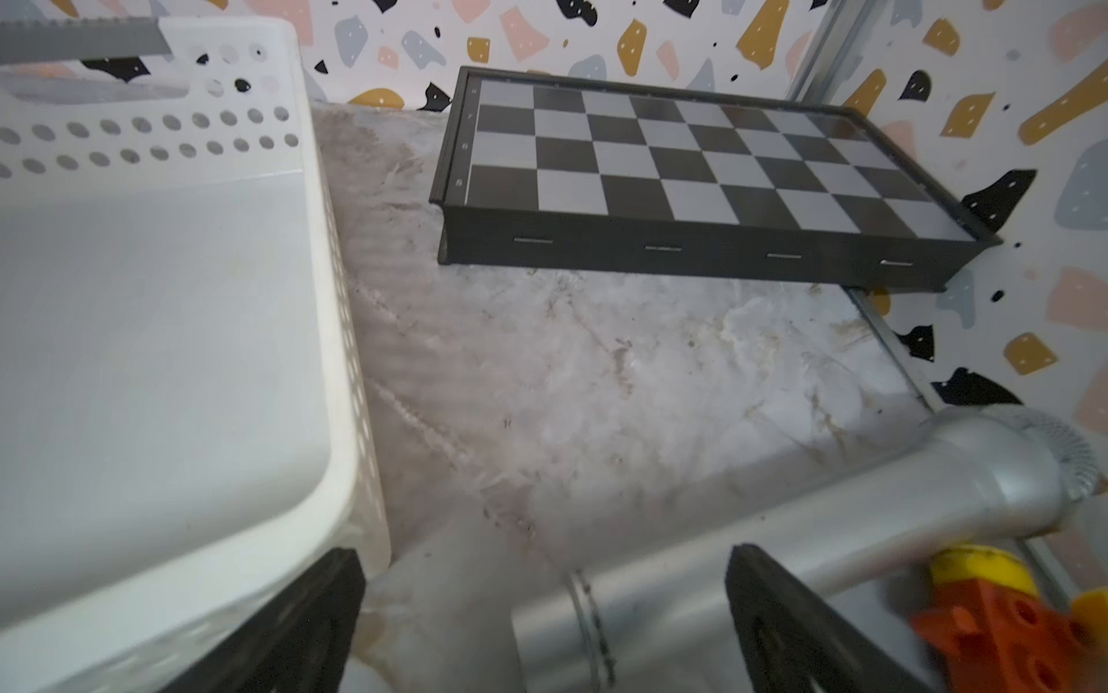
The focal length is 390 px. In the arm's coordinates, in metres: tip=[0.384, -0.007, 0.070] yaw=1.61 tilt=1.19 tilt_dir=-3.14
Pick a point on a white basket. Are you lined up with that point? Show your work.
White basket: pixel (175, 496)
Where the gripper would land if lowered vertically: (538, 595)
Offset right in the picture ≈ -0.138 m
Offset up in the picture ≈ 0.031 m
Picture right, in the arm's axes = (cos(yaw), sin(yaw)) = (cos(1.61), sin(1.61)) = (-0.039, 0.999)
Picture up, in the arm's axes = (-sin(yaw), cos(yaw)) = (-0.999, -0.039)
Move = offset right · picture right + offset up · picture up = -0.138 · (-0.039, 0.999) + 0.031 · (-0.999, -0.039) = (-0.026, -0.139) m
New position = tip + move = (0.384, -0.007) + (-0.026, -0.139) = (0.358, -0.146) m
Distance to move = √((-0.026)² + (-0.139)²) = 0.141 m
Lined up (within 0.02 m)? 0.141 ≥ 0.02, so no
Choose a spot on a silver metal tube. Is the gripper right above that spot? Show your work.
Silver metal tube: pixel (979, 482)
Where the gripper would land if lowered vertically: (538, 595)
Offset right in the picture ≈ 0.160 m
Offset up in the picture ≈ 0.035 m
Picture right, in the arm's axes = (cos(yaw), sin(yaw)) = (cos(1.61), sin(1.61)) = (-0.039, 0.999)
Picture up, in the arm's axes = (-sin(yaw), cos(yaw)) = (-0.999, -0.039)
Move = offset right · picture right + offset up · picture up = 0.160 · (-0.039, 0.999) + 0.035 · (-0.999, -0.039) = (-0.041, 0.158) m
New position = tip + move = (0.384, -0.007) + (-0.041, 0.158) = (0.343, 0.151) m
Distance to move = √((-0.041)² + 0.158²) = 0.163 m
Lined up (within 0.02 m)? 0.163 ≥ 0.02, so no
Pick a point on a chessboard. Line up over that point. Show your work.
Chessboard: pixel (621, 160)
Where the gripper would land if lowered vertically: (538, 595)
Offset right in the picture ≈ 0.049 m
Offset up in the picture ≈ 0.230 m
Picture right, in the arm's axes = (cos(yaw), sin(yaw)) = (cos(1.61), sin(1.61)) = (-0.039, 0.999)
Picture up, in the arm's axes = (-sin(yaw), cos(yaw)) = (-0.999, -0.039)
Move = offset right · picture right + offset up · picture up = 0.049 · (-0.039, 0.999) + 0.230 · (-0.999, -0.039) = (-0.232, 0.040) m
New position = tip + move = (0.384, -0.007) + (-0.232, 0.040) = (0.152, 0.033) m
Distance to move = √((-0.232)² + 0.040²) = 0.235 m
Lined up already (within 0.02 m)? 0.235 ≥ 0.02, so no
